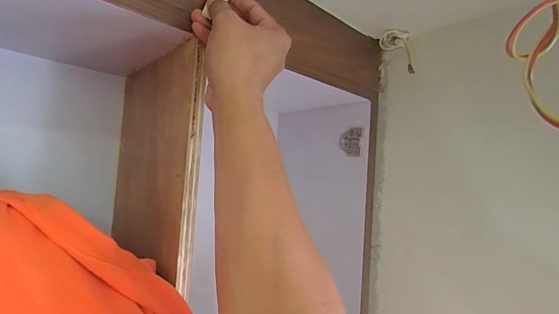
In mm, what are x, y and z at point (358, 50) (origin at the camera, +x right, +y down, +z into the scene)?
(136, -184, 547)

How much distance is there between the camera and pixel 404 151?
22.01 inches

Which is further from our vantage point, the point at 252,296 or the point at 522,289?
the point at 522,289

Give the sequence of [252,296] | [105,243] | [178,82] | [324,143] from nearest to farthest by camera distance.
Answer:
[252,296], [105,243], [178,82], [324,143]

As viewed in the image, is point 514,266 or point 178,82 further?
point 514,266

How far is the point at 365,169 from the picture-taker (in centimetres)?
56.8

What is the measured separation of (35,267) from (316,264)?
8.53 inches

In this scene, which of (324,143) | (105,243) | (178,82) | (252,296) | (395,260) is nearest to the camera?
(252,296)

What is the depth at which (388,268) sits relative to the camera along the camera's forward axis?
558 millimetres

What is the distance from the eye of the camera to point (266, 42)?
0.297 m

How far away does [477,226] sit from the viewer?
0.467 meters

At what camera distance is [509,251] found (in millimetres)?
418

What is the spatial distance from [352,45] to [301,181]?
0.285 m

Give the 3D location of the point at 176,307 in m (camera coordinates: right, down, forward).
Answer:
(-0.098, 0.143, 0.301)

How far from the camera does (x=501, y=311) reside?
0.425 m

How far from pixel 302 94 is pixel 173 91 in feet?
1.372

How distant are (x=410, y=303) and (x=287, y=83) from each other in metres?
0.529

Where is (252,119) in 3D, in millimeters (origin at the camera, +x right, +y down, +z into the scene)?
(-23, -31, 265)

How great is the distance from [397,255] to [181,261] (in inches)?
15.16

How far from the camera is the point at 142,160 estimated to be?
1.438 feet

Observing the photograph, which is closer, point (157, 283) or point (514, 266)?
point (157, 283)

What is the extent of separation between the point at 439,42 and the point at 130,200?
0.540 metres

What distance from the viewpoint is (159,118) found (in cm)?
40.6
